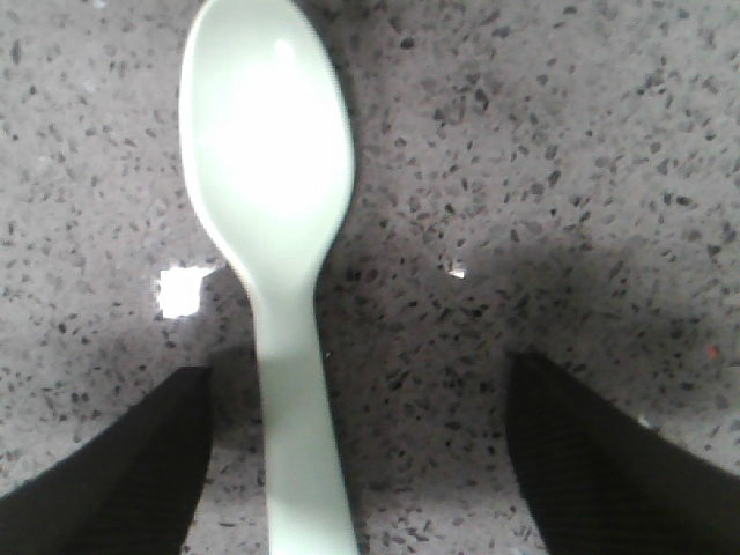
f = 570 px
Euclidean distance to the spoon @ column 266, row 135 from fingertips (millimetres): 56
